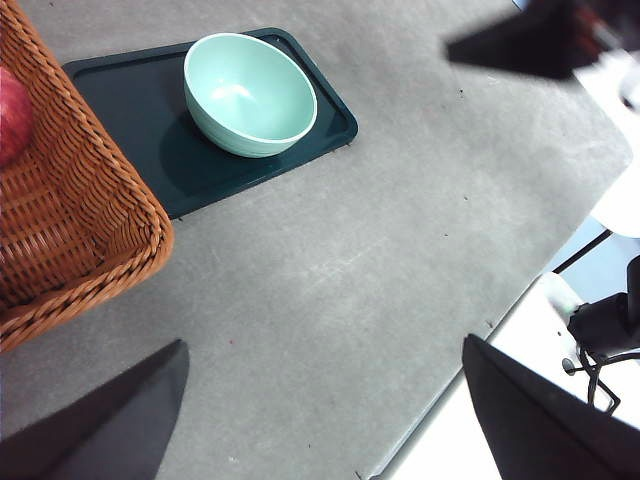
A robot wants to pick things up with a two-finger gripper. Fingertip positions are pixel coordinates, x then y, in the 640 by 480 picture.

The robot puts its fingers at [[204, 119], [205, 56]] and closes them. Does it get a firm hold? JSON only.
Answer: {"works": false, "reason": "too_narrow"}

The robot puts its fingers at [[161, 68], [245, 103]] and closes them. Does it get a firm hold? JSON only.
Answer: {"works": true}

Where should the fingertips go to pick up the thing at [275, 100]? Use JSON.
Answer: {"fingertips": [[241, 110], [317, 142]]}

